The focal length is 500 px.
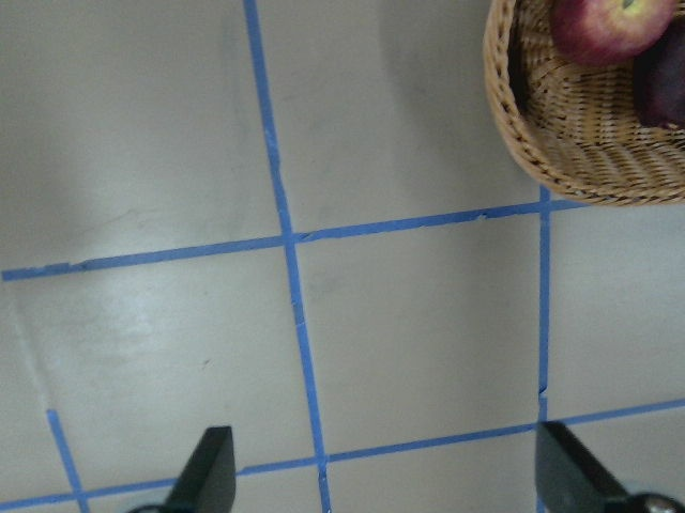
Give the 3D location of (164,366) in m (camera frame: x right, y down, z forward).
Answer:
(-0.169, 0.103, 0.467)

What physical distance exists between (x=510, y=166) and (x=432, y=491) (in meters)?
0.353

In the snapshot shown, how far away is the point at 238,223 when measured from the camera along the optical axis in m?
0.434

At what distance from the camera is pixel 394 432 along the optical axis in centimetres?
51.3

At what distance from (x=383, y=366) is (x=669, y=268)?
29.7 cm

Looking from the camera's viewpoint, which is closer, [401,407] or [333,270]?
[333,270]

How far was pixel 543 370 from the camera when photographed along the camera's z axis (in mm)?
508

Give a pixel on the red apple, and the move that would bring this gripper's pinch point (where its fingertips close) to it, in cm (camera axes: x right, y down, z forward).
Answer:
(611, 28), offset (17.5, -21.8, 18.6)

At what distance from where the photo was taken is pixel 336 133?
1.377 feet

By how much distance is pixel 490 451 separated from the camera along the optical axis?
0.532 meters

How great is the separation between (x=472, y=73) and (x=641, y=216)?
0.706ft

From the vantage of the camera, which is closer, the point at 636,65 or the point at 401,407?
the point at 636,65

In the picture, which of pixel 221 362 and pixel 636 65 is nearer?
pixel 636 65

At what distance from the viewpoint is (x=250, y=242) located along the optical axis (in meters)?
0.440

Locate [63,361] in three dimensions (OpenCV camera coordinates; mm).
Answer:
(-258, 97, 456)

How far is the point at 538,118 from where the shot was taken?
425mm

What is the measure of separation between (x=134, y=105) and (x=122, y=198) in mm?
77

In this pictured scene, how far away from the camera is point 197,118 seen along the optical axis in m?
0.406
